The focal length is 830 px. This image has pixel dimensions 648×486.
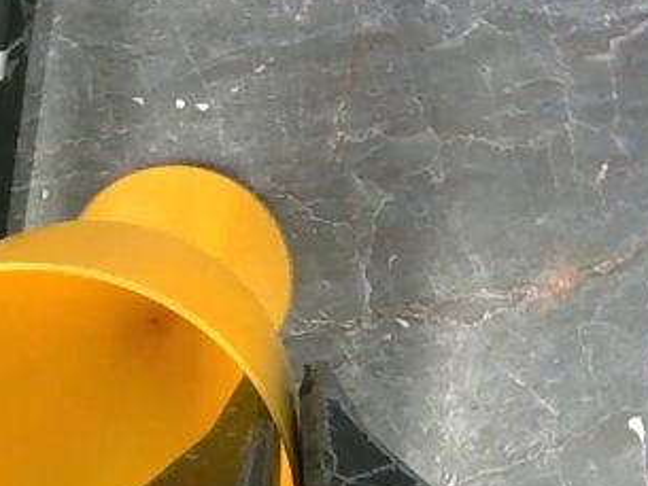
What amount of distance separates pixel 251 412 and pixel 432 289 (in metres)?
0.16

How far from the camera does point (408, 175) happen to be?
26.9 centimetres

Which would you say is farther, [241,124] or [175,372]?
[241,124]

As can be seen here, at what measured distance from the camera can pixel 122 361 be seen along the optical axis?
0.20 meters

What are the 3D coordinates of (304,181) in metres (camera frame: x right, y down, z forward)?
(-0.006, -0.020, 0.272)

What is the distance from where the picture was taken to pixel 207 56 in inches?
10.58

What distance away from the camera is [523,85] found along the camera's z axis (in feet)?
0.87

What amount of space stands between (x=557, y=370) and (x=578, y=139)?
7.5 cm

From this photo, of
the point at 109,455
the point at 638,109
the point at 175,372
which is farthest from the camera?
the point at 638,109

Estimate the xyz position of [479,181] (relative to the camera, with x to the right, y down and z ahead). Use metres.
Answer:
(0.049, -0.019, 0.268)

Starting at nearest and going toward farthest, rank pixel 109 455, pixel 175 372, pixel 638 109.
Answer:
pixel 109 455, pixel 175 372, pixel 638 109

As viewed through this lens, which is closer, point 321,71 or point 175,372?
point 175,372

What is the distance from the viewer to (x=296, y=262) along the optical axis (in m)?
0.28

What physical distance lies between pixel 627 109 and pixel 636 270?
0.168 feet

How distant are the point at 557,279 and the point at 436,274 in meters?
0.04

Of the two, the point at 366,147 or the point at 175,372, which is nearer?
the point at 175,372

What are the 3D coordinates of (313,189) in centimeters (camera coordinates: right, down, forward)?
(-0.4, -1.7, 27.2)

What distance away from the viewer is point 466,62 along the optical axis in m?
0.26

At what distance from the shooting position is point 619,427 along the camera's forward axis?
0.905 feet

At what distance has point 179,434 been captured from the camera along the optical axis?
0.641 feet

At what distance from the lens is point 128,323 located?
203 millimetres

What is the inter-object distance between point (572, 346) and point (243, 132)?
12.9cm

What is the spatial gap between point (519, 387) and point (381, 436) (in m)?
0.05
